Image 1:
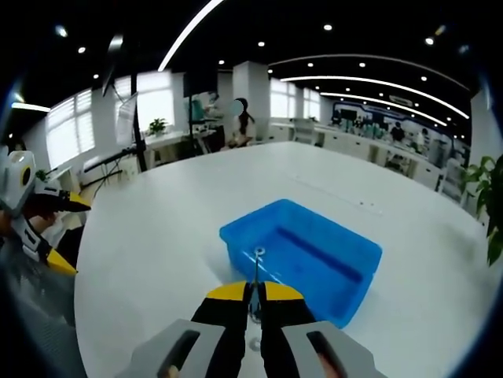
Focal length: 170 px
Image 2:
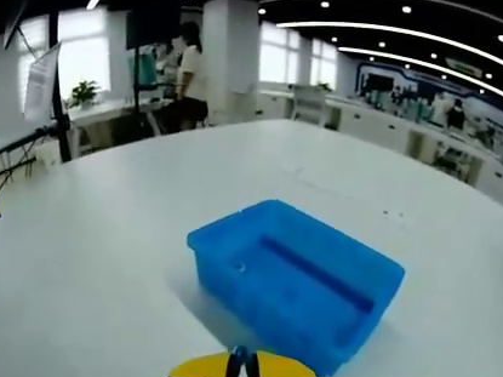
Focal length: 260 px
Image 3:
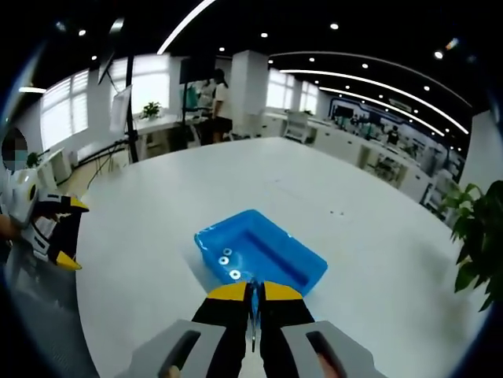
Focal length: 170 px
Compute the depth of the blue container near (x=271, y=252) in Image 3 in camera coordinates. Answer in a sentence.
The distance from the camera to the blue container near (x=271, y=252) in Image 3 is 0.28 metres.
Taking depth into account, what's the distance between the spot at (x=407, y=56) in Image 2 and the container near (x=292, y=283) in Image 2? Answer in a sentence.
The vector from the spot at (x=407, y=56) in Image 2 to the container near (x=292, y=283) in Image 2 has a length of 6.22 metres.
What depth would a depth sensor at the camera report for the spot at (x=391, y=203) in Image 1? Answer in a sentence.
Measured from the camera, the spot at (x=391, y=203) in Image 1 is 0.34 metres away.
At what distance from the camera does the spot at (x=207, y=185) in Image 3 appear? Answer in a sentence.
The distance between the lens and the spot at (x=207, y=185) in Image 3 is 0.46 metres.
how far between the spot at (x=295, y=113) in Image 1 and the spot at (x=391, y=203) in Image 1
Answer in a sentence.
The vector from the spot at (x=295, y=113) in Image 1 to the spot at (x=391, y=203) in Image 1 has a length of 5.92 metres.
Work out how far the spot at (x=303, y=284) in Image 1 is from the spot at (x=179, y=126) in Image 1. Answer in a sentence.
In the real scene, the spot at (x=303, y=284) in Image 1 and the spot at (x=179, y=126) in Image 1 are separated by 4.58 metres, point to point.
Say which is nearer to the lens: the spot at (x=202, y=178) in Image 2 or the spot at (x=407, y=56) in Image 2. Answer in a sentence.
Between the spot at (x=202, y=178) in Image 2 and the spot at (x=407, y=56) in Image 2, the one that comes first in depth is the spot at (x=202, y=178) in Image 2.
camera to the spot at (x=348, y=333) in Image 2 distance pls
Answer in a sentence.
The depth of the spot at (x=348, y=333) in Image 2 is 0.19 metres.
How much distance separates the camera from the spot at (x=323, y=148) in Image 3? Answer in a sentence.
The spot at (x=323, y=148) in Image 3 lies at roughly 2.43 metres from the camera.
